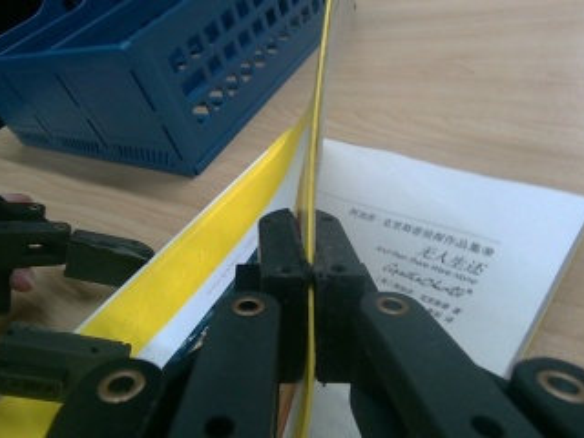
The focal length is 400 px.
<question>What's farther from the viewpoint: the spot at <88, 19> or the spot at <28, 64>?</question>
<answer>the spot at <88, 19></answer>
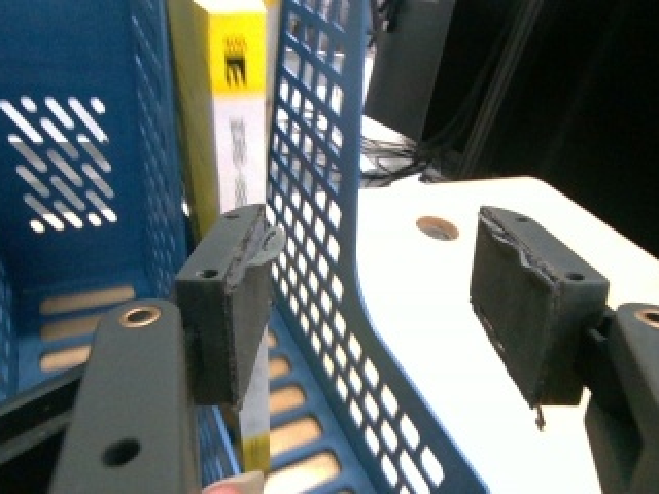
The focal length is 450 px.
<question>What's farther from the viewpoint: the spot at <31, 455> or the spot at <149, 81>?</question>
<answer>the spot at <149, 81></answer>
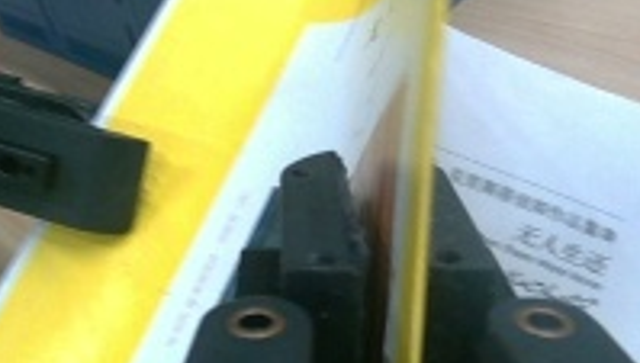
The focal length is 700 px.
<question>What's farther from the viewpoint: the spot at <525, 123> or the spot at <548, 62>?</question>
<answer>the spot at <548, 62></answer>
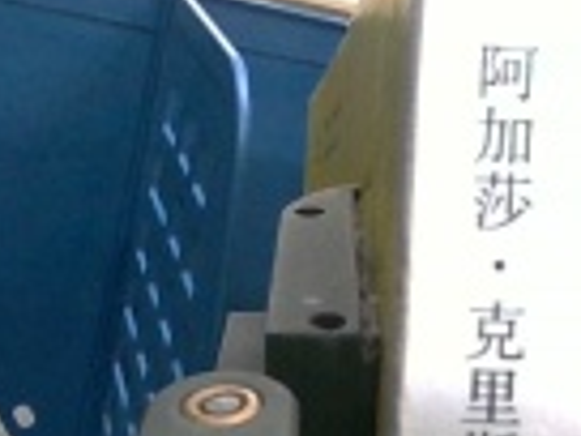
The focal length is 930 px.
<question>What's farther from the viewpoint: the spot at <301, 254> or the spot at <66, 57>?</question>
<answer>the spot at <66, 57></answer>
